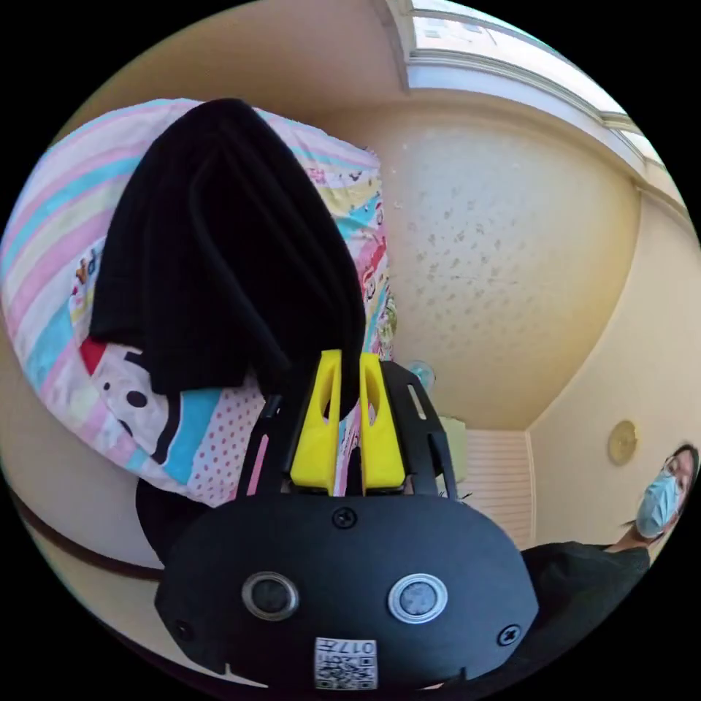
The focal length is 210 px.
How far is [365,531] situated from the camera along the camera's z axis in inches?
1.70

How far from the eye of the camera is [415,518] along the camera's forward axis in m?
0.045

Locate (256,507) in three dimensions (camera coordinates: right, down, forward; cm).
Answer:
(-2.8, 4.3, 4.6)

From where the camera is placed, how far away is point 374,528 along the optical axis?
44 millimetres

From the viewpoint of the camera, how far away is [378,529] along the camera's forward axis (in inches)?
1.71

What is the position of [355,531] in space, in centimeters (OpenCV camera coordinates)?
(0.0, 4.6, 4.3)

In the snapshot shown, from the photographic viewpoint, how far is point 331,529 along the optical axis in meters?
0.043

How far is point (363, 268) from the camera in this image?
864 millimetres

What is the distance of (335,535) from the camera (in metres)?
0.042

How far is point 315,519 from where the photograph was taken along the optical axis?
1.78 inches

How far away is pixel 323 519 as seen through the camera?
45 millimetres
